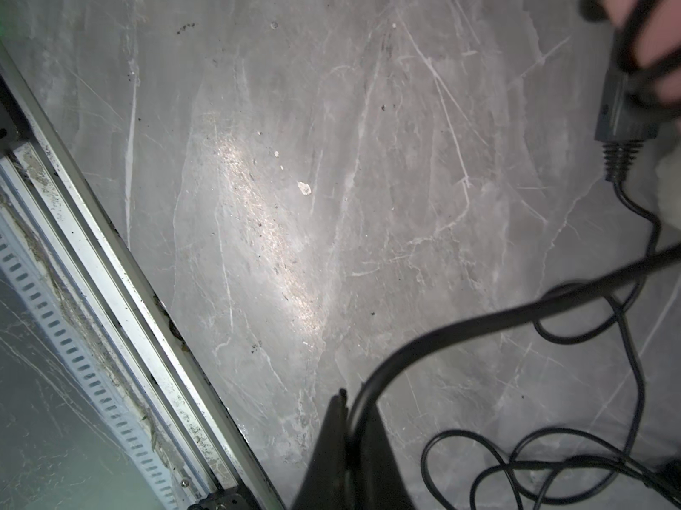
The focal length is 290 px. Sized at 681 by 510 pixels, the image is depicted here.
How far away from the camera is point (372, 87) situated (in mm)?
229

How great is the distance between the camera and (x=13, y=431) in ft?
1.227

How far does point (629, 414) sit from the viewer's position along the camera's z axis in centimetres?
28.1

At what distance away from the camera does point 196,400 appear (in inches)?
13.07

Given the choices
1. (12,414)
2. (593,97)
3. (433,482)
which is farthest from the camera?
(12,414)

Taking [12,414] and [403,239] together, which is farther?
[12,414]

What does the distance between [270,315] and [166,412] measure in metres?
0.179

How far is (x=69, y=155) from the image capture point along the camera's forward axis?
0.273 m

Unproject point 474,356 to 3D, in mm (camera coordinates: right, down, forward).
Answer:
(132, 93, 282)

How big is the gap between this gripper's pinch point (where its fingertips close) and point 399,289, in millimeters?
185

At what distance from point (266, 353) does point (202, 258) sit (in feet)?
0.373

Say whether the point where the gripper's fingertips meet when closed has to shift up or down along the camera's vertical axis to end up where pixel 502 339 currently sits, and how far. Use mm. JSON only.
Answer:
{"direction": "down", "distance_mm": 27}

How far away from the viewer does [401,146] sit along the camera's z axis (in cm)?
23.8

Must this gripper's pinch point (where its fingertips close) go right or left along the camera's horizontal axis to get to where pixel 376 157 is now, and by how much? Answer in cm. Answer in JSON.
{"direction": "right", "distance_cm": 2.9}

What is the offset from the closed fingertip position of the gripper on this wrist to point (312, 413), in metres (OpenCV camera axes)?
(-0.032, 0.116, 0.226)

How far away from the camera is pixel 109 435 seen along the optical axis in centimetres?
35.9

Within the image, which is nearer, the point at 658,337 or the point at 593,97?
the point at 593,97

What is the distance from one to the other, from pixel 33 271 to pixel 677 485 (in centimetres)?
67.7

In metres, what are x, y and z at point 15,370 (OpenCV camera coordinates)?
(-0.386, 0.127, 0.347)

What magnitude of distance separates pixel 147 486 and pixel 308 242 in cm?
37.3

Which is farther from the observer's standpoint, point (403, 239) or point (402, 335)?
point (402, 335)

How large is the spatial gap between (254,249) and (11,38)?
0.271 m

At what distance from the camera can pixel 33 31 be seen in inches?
9.74

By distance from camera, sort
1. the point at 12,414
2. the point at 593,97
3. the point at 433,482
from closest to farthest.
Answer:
1. the point at 593,97
2. the point at 433,482
3. the point at 12,414

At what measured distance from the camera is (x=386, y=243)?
26.1cm

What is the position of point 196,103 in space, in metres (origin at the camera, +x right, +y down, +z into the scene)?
(-0.126, -0.124, 0.247)
